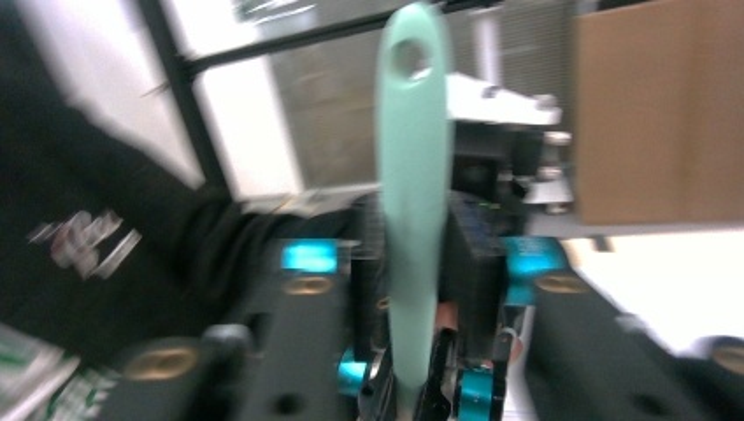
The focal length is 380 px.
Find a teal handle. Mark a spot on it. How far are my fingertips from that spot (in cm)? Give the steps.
Where the fingertips would meet: pixel (402, 232), depth: about 11.2 cm
Teal handle: pixel (414, 127), depth: about 8.9 cm
Forward = object depth - fingertip depth = 8.9 - 11.2 = -2.3 cm
Right of the fingertips: about 0.1 cm
Down from the fingertips: about -2.6 cm
Distance = sqrt(forward^2 + right^2 + down^2) = sqrt((-2.3)^2 + 0.1^2 + (-2.6)^2) = 3.5 cm
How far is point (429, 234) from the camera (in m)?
0.10
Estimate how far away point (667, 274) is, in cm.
39.8
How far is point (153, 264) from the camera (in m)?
0.37
